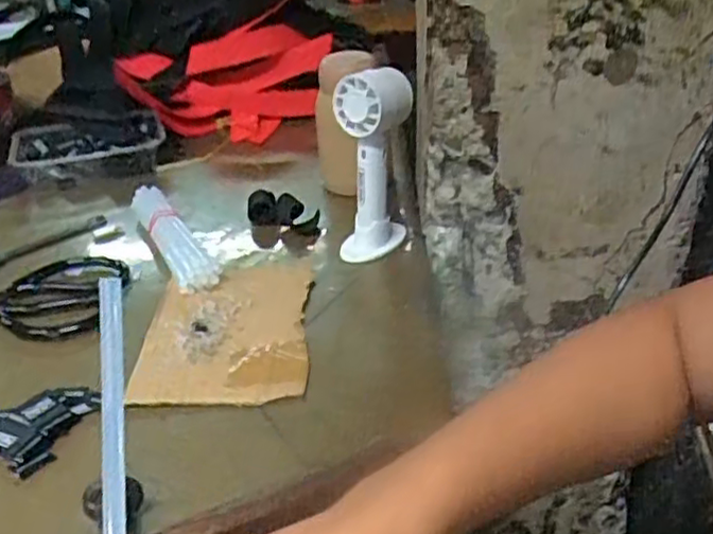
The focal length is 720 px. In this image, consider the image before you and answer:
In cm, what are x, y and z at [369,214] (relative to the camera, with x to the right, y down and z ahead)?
(1.2, -4.7, 64.9)

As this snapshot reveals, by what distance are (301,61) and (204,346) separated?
1.792ft

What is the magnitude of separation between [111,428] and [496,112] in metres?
0.381

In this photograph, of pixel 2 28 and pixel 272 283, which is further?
pixel 2 28

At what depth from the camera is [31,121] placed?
2.914ft

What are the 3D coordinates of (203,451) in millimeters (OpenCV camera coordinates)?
(-98, 118, 463)

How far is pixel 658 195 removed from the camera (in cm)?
56.2

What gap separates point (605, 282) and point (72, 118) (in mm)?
652

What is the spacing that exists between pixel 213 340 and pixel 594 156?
322mm

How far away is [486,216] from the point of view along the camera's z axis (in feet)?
1.942

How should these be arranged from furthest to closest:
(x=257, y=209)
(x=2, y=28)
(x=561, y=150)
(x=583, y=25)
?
(x=2, y=28)
(x=257, y=209)
(x=561, y=150)
(x=583, y=25)

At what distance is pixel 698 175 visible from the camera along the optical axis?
0.551m

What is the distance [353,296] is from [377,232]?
70 millimetres

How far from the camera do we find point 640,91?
0.517 m

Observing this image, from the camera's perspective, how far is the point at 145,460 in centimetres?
45.5

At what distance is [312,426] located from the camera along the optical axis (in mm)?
479

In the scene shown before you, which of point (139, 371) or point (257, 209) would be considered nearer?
point (139, 371)

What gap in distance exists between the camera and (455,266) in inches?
26.49

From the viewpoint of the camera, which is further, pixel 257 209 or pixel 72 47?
pixel 72 47

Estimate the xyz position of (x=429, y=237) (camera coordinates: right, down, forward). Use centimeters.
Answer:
(6.9, -2.8, 68.6)

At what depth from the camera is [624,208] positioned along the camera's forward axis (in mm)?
566

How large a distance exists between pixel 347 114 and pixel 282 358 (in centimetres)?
22.1

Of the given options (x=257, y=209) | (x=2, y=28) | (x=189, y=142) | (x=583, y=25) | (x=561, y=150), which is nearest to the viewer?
(x=583, y=25)
